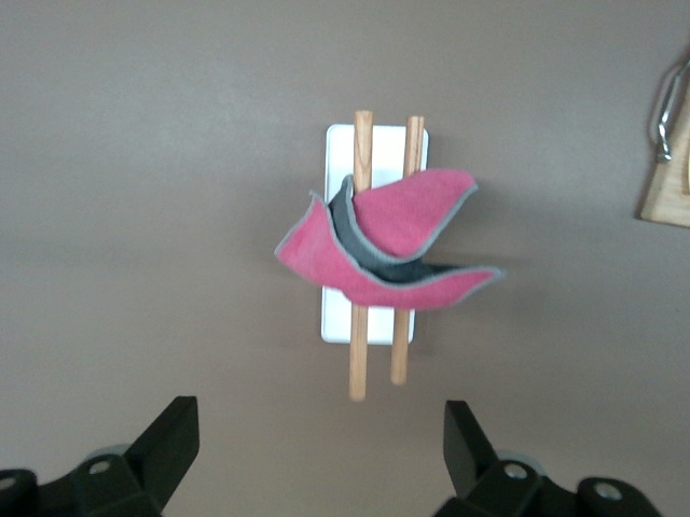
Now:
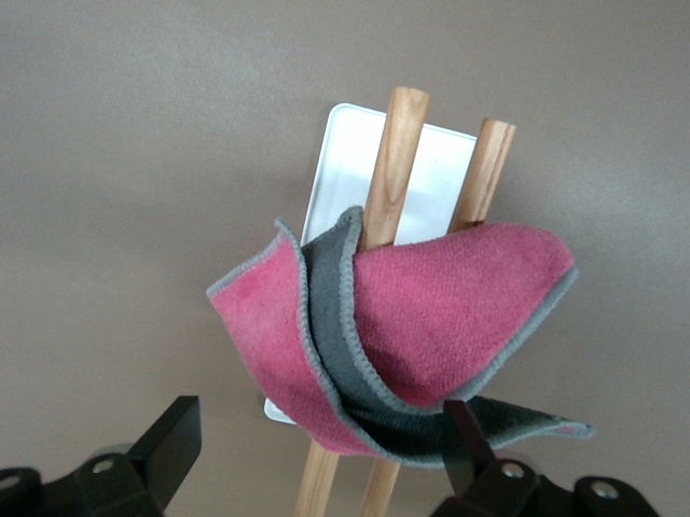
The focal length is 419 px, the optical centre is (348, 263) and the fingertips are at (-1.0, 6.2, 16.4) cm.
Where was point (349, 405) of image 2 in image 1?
[362, 268]
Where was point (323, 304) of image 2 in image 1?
[341, 223]
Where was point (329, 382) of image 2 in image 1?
[351, 256]
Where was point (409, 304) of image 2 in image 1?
[383, 214]
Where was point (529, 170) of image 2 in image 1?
[459, 140]
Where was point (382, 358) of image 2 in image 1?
[375, 240]
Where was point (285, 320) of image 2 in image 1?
[323, 235]
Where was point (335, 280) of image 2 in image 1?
[345, 209]
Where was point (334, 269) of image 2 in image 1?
[344, 205]
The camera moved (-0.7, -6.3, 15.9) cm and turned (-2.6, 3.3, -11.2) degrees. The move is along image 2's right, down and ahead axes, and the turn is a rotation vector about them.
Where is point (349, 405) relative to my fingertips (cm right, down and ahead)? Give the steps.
Match in image 1: (362, 268)
Lens distortion: small
With the camera's turn undone = (362, 268) rotated by (2.6, -3.3, 11.2) degrees = (339, 249)
Disparity in y = 249 - 405 = -156 px
Pixels from centre = 249 - 263 = -14 px
Depth = (focal length * move down - pixels from centre * move ahead) / disparity = (419 * (-6.3) - (-14) * 15.9) / (-156) = (-2639.7 - (-222.6)) / (-156) = -2417.1 / (-156) = 15.5 cm
Right of the camera = (x - centre x) * depth / focal length = (349 - 348) * 15.5 / 419 = 0.0 cm
Down from the camera = (y - centre y) * depth / focal length = (405 - 263) * 15.5 / 419 = 5.3 cm
Offset = (right, down, depth) - fingertips = (0.0, 5.3, 15.5) - (-1.0, 6.2, 16.4) = (1.0, -0.9, -0.9) cm
Between the fingers? yes
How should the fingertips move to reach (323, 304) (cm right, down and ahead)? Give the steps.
Match in image 1: (341, 223)
Lens distortion: small
With the camera's turn undone = (341, 223) rotated by (2.6, -3.3, 11.2) degrees = (327, 201)
Disparity in y = 201 - 304 = -103 px
Pixels from centre = 201 - 263 = -62 px
Depth = (focal length * move down - pixels from centre * move ahead) / disparity = (419 * (-6.3) - (-62) * 15.9) / (-103) = (-2639.7 - (-985.8)) / (-103) = -1653.9 / (-103) = 16.1 cm
Right of the camera = (x - centre x) * depth / focal length = (323 - 348) * 16.1 / 419 = -1.0 cm
Down from the camera = (y - centre y) * depth / focal length = (304 - 263) * 16.1 / 419 = 1.6 cm
Offset = (right, down, depth) - fingertips = (-1.0, 1.6, 16.1) - (-1.0, 6.2, 16.4) = (0.0, -4.6, -0.3) cm
Between the fingers? no
